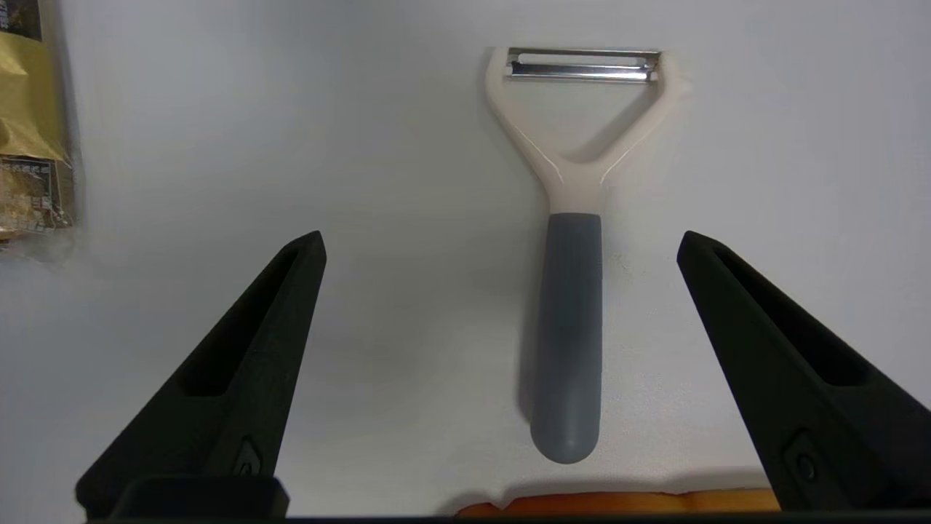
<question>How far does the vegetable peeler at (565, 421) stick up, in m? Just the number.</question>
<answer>0.022</answer>
